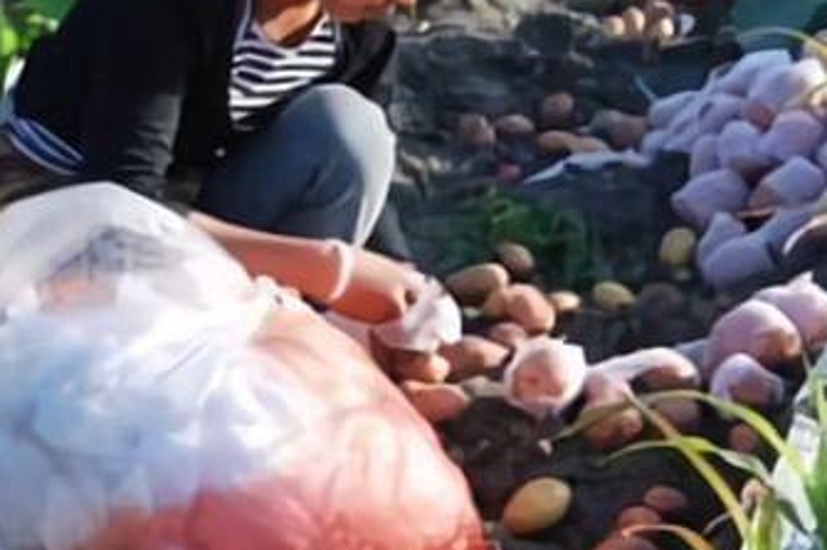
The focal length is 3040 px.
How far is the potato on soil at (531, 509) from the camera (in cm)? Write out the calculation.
Edges: (503, 506), (570, 506)
Actual size ≈ 5.7 cm
Size in pixels = 570 - 503 = 67 px
Depth = focal length · actual size / size in pixels = 3040 · 5.7 / 67 = 258.6 cm
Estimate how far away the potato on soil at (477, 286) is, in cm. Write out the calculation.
Edges: (445, 282), (509, 282)
Actual size ≈ 6.4 cm
Size in pixels = 509 - 445 = 64 px
Depth = focal length · actual size / size in pixels = 3040 · 6.4 / 64 = 304.0 cm
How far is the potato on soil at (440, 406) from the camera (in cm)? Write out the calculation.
Edges: (404, 394), (470, 397)
Actual size ≈ 6.0 cm
Size in pixels = √((470 - 404)² + (397 - 394)²) = 66 px
Depth = focal length · actual size / size in pixels = 3040 · 6.0 / 66 = 276.4 cm
